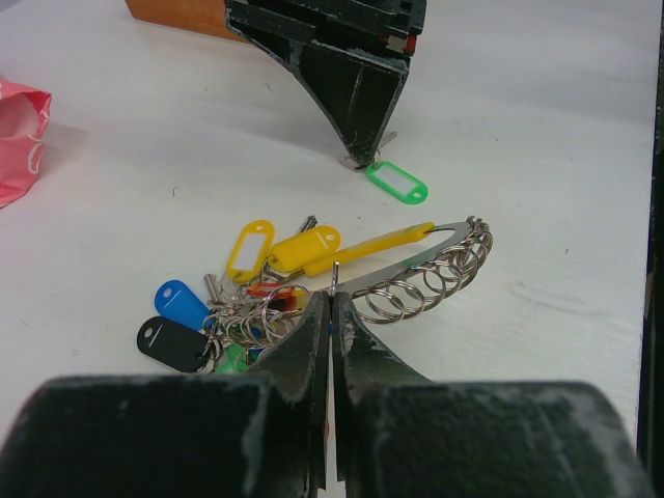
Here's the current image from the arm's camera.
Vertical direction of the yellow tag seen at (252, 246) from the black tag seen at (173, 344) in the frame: up
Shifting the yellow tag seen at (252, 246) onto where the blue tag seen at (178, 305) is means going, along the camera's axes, 37 mm left, 34 mm down and 28 mm back.
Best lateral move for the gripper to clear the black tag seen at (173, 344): right.
